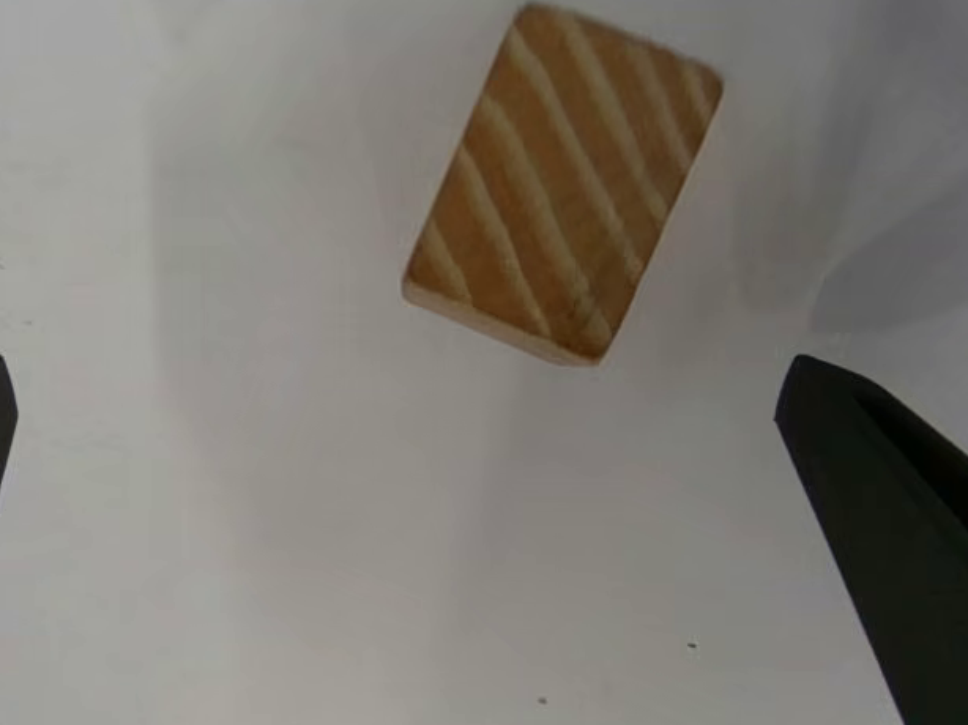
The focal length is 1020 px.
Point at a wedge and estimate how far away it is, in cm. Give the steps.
Pixel: (563, 182)
Opposite edges: (497, 337), (627, 33)
Apparent span = sqrt((627 - 497)^2 + (337 - 33)^2) = 331 px
Physical span: about 3.7 cm
Depth = focal length * physical span / apparent span = 1020 * 3.7 / 331 = 11.4 cm
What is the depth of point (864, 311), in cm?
13.0
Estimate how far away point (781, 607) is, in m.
0.173
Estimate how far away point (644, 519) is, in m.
0.170
